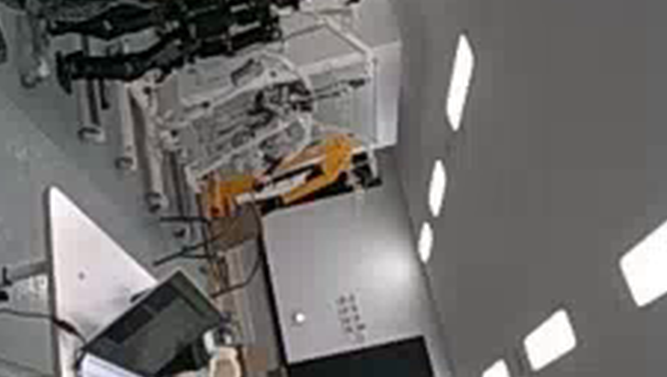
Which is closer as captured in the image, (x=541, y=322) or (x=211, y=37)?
(x=211, y=37)

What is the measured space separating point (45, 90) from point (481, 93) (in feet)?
11.91

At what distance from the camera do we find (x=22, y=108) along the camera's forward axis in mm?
2755

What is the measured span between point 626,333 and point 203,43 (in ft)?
9.57

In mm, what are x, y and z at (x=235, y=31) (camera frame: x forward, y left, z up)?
(3348, 516, 808)

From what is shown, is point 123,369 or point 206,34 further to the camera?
point 206,34

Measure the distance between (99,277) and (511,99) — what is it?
4.16m

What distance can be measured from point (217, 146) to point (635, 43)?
11.127ft

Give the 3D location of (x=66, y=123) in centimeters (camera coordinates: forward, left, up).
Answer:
(322.8, 139.3, 34.5)

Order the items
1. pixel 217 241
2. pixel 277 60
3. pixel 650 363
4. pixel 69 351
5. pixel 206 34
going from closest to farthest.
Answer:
pixel 69 351 < pixel 206 34 < pixel 650 363 < pixel 217 241 < pixel 277 60

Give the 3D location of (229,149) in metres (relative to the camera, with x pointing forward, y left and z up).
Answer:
(5.538, 0.912, 0.331)

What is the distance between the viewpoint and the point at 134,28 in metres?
3.24

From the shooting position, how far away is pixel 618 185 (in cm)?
369.3

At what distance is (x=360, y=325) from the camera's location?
27.245 ft

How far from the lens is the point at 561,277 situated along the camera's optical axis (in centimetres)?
474.5

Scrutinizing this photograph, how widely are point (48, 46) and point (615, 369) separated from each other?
3.80 m

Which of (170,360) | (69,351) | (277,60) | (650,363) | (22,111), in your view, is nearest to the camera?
(69,351)

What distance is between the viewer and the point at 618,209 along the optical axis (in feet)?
12.28

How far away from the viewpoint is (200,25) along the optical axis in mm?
3268

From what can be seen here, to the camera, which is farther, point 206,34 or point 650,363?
point 650,363

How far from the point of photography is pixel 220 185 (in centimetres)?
654.4

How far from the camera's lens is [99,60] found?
3.29m

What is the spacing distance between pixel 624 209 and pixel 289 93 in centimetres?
225.3
